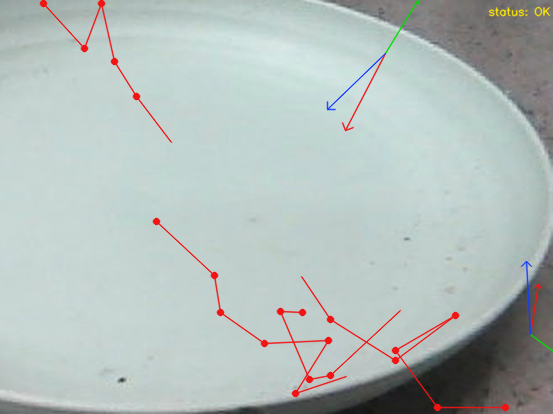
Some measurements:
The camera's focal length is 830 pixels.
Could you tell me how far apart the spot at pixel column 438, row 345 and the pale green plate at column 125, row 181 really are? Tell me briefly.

My estimate is 11.3 cm.

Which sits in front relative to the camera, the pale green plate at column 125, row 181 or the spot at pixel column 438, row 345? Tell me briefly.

The spot at pixel column 438, row 345, I think.

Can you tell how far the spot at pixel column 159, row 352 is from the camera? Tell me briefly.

18.3 cm or so.

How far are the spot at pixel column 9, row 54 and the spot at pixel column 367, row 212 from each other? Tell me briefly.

About 13.5 cm.

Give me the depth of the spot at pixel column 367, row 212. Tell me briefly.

Around 23.4 cm.

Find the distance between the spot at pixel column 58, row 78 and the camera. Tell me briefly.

It's 27.9 cm away.

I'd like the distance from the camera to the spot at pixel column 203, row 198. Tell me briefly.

I'd say 23.3 cm.

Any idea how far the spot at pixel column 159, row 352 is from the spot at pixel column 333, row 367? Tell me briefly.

I'd say 3.9 cm.

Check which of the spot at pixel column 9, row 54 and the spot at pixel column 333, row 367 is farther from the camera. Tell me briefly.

The spot at pixel column 9, row 54 is the more distant one.

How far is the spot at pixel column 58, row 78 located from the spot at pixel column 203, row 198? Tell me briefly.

Straight line: 8.2 cm.

